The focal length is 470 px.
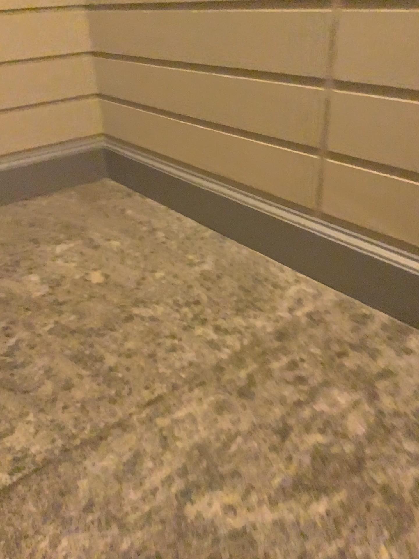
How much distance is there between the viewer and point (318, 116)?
6.88 feet

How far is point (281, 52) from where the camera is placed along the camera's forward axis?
2121 millimetres

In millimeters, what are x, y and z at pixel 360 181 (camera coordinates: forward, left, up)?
(2049, -665, 404)

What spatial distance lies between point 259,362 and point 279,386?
0.49 ft

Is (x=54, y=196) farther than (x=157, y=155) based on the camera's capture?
Yes

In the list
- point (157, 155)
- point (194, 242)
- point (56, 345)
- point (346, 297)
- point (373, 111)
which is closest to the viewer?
point (373, 111)

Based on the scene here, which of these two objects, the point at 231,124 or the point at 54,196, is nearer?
the point at 231,124

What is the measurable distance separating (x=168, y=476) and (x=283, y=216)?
1459mm

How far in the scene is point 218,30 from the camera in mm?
2381

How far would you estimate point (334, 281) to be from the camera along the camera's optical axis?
2303mm

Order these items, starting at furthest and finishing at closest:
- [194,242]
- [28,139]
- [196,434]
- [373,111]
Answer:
[28,139] → [194,242] → [373,111] → [196,434]

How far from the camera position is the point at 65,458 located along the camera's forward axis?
1.52 metres

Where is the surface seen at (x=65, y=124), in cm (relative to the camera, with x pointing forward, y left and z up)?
(363, 111, 116)

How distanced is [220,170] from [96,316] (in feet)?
3.84

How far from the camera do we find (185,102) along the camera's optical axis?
281 cm

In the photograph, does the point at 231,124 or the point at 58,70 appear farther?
the point at 58,70

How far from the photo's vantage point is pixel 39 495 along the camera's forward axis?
55.7 inches

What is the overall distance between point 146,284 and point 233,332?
597 millimetres

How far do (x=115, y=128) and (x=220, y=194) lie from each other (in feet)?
4.12

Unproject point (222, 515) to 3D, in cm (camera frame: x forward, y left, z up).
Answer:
(134, -4, -69)

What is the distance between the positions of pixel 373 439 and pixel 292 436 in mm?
264

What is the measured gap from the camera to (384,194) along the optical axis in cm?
198

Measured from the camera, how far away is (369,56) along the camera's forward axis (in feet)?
5.94
